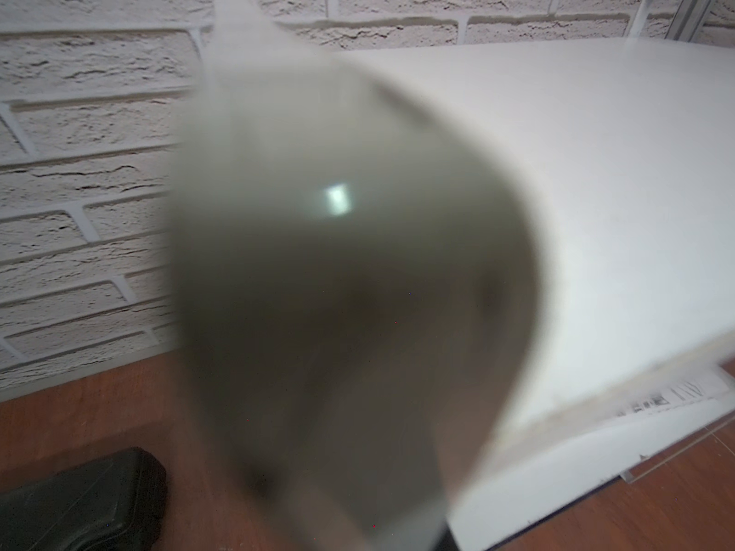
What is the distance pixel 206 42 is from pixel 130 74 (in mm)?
75

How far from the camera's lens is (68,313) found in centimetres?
41.7

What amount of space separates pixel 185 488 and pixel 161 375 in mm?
159

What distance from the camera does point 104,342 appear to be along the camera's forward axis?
0.455 metres

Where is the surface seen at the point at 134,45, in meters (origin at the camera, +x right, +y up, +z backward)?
(-0.210, 0.196, -0.297)

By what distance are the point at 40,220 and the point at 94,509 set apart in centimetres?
27.8

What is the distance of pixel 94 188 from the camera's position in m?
0.349

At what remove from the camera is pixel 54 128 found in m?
0.311

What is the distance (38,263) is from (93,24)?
252 millimetres

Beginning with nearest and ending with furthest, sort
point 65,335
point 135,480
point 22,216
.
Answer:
1. point 135,480
2. point 22,216
3. point 65,335

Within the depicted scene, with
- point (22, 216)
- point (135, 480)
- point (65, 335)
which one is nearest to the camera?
point (135, 480)

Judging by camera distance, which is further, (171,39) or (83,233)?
(83,233)

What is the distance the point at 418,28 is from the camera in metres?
0.367

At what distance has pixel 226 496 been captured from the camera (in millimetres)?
330

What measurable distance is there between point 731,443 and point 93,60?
2.581ft

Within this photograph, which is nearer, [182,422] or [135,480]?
[135,480]

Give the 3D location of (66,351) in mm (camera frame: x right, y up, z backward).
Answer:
(-411, -97, -444)

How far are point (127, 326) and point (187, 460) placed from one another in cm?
21.0

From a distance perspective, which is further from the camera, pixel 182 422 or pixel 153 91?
pixel 182 422

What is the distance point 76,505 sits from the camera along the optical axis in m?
0.272

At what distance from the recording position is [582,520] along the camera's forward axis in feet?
0.988

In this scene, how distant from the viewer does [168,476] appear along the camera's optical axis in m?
0.346

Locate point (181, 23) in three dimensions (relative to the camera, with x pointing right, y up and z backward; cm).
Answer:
(-17.1, 21.8, -30.0)
